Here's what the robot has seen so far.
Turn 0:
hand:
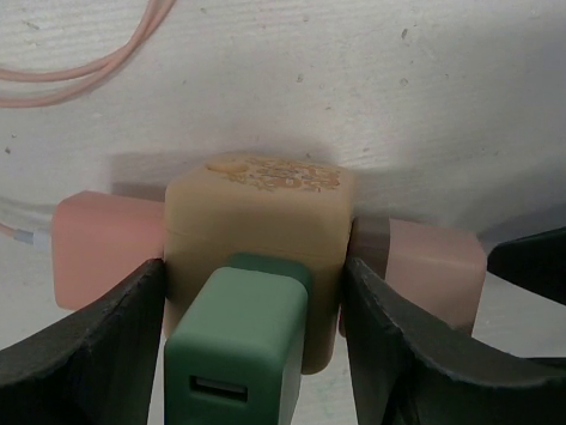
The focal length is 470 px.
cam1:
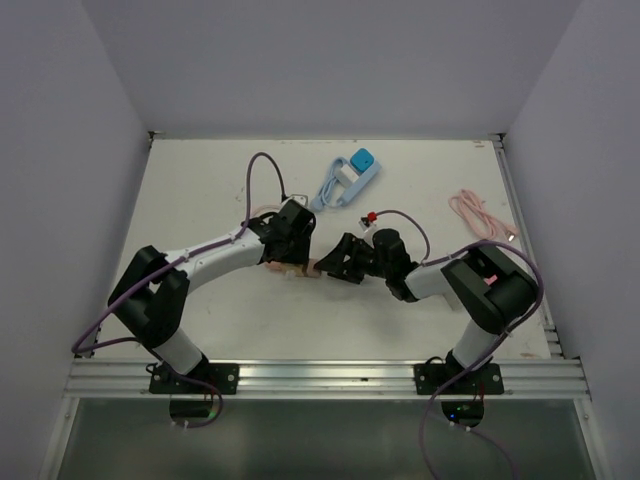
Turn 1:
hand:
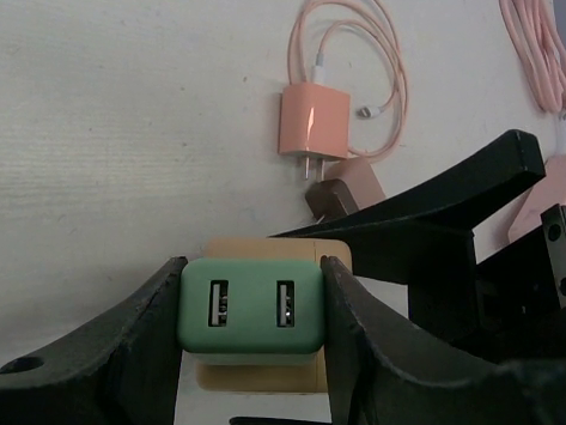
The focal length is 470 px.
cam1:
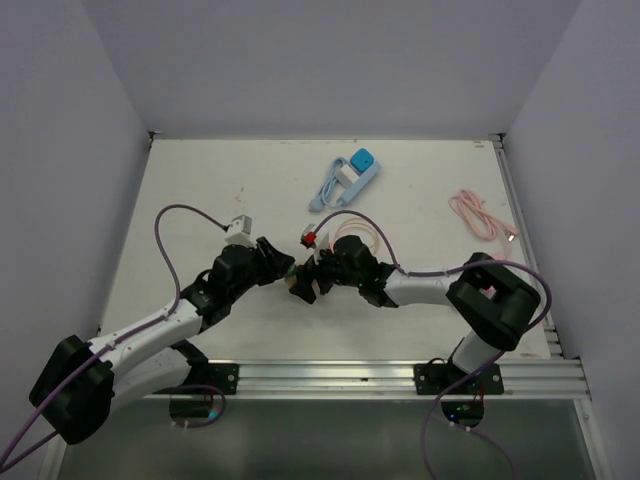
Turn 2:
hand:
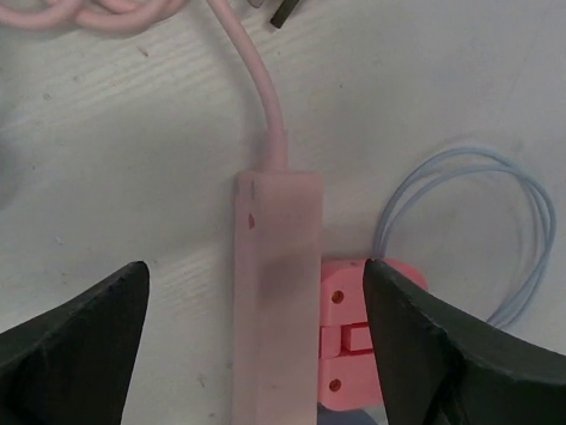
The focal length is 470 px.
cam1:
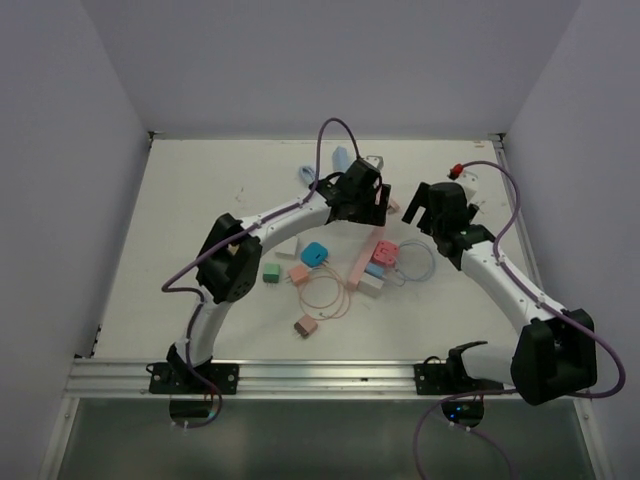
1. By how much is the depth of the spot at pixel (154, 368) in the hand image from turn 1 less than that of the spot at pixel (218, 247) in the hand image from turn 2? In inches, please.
4.8 inches.
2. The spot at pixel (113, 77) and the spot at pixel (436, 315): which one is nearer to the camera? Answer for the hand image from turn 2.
The spot at pixel (436, 315).
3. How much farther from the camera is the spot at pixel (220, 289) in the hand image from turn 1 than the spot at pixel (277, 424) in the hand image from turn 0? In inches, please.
1.0 inches.
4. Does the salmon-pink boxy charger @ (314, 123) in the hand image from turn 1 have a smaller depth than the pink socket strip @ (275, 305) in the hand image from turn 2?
No.
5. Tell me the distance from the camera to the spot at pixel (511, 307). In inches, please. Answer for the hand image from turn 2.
Around 11.3 inches.
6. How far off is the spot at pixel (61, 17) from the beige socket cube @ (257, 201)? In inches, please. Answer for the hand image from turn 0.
Around 4.2 inches.
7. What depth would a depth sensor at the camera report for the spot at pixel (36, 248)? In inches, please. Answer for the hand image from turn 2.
Around 7.8 inches.
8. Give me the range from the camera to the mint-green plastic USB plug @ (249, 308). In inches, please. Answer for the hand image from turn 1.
Around 4.9 inches.
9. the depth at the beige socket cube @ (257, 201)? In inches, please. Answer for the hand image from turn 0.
Around 5.2 inches.
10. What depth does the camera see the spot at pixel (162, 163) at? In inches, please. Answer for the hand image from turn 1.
Around 9.5 inches.
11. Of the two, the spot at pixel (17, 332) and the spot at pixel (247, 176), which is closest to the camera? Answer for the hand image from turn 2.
The spot at pixel (17, 332).
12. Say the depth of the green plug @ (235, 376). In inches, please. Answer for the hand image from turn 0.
Around 3.8 inches.
